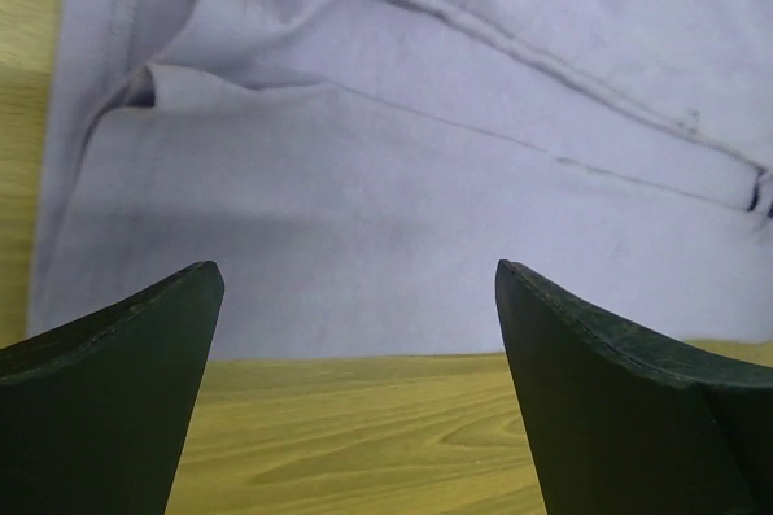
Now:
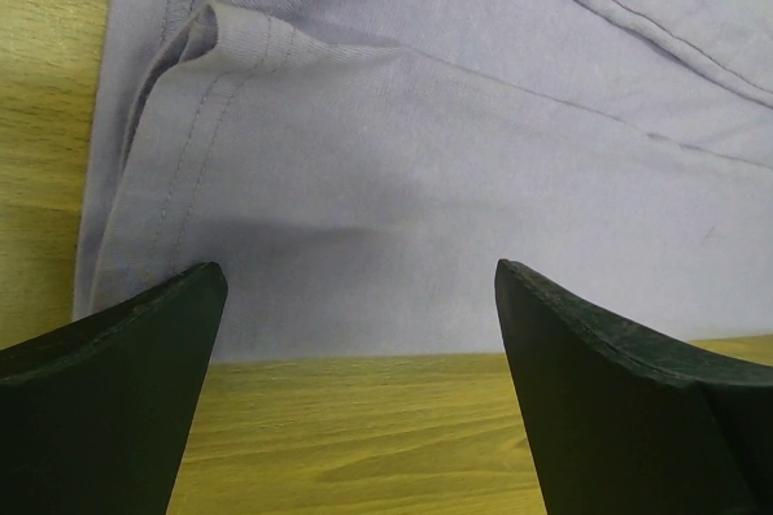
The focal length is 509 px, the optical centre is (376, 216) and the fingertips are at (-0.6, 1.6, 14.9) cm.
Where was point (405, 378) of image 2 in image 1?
[328, 386]
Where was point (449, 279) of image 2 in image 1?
[376, 290]
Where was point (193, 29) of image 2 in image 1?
[134, 81]
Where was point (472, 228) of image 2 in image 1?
[398, 244]
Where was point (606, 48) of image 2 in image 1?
[513, 81]
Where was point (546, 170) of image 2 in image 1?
[464, 191]
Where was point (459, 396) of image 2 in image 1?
[382, 399]
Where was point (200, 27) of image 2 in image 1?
[140, 80]
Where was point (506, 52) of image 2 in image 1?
[421, 87]
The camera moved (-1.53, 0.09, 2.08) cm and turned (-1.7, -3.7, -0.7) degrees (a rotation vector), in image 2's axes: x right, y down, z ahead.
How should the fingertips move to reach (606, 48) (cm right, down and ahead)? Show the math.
Match in image 1: (513, 81)
Lens distortion: small
Without the rotation = (513, 81) rotated by (1.7, 3.7, 0.7) degrees = (552, 64)
Shift in x = 552 - 606 = -54 px
Pixels from centre = 552 - 376 = 176 px
Depth = (focal length × move right - pixels from centre × move ahead) / shift = (509 × (-1.53) - 176 × 2.08) / (-54) = (-778.77 - 366.08) / (-54) = -1144.85 / (-54) = 21.2 cm
Right of the camera = (x - centre x) × depth / focal length = (606 - 376) × 21.2 / 509 = 9.6 cm
Down from the camera = (y - centre y) × depth / focal length = (48 - 216) × 21.2 / 509 = -7.0 cm
From the fingertips = (right, down, depth) - fingertips = (9.6, -7.0, 21.2) - (-0.6, 1.6, 14.9) = (10.2, -8.6, 6.3) cm
Is that point where the fingertips would close? no
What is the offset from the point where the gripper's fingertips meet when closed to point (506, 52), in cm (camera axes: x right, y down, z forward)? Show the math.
Match in image 1: (421, 87)
Lens distortion: small
Without the rotation = (421, 87) rotated by (1.7, 3.7, 0.7) degrees = (457, 70)
Shift in x = 457 - 506 = -49 px
Pixels from centre = 457 - 376 = 81 px
Depth = (focal length × move right - pixels from centre × move ahead) / shift = (509 × (-1.53) - 81 × 2.08) / (-49) = (-778.77 - 168.48) / (-49) = -947.25 / (-49) = 19.3 cm
Right of the camera = (x - centre x) × depth / focal length = (506 - 376) × 19.3 / 509 = 4.9 cm
Down from the camera = (y - centre y) × depth / focal length = (52 - 216) × 19.3 / 509 = -6.2 cm
From the fingertips = (right, down, depth) - fingertips = (4.9, -6.2, 19.3) - (-0.6, 1.6, 14.9) = (5.5, -7.8, 4.4) cm
Is that point where the fingertips would close? no
